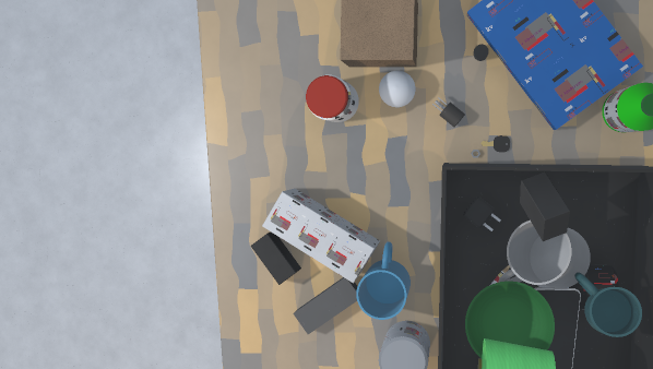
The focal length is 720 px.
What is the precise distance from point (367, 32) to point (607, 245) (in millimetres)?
495

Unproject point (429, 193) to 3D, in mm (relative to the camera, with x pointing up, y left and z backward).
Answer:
(-15, -166, -1160)

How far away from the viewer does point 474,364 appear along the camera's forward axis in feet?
3.799

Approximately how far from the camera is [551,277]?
41.74 inches

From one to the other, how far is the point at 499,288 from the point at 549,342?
0.101 metres

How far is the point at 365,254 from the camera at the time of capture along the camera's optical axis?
109.0 centimetres

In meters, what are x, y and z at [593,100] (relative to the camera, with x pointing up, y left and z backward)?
(0.125, -0.400, -1.078)

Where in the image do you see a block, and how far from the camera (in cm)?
[327, 305], 116.6 cm

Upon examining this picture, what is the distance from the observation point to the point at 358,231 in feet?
3.754

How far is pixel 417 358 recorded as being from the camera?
1.066 m

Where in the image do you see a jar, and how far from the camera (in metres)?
[332, 98], 1.060 metres

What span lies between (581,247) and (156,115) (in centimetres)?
125.4

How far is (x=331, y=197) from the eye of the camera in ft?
3.897

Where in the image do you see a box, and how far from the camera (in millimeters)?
(379, 28), 1063 millimeters

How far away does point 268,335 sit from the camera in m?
1.218

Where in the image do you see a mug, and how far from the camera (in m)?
[546,258], 1.070 m

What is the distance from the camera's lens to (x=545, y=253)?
1.072 m
